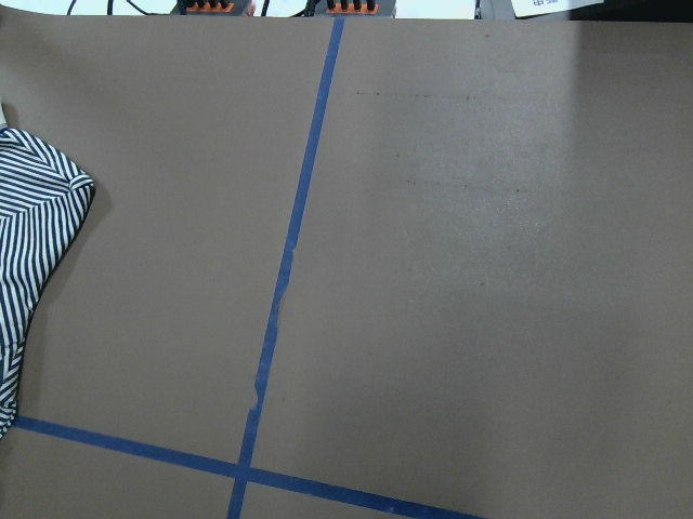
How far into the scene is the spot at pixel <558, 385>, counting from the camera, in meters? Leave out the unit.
0.351
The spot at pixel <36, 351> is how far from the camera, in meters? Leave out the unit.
0.430
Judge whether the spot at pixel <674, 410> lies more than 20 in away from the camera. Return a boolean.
false
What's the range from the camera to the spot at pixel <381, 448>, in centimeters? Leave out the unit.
35.9
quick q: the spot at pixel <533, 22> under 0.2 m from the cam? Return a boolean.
false
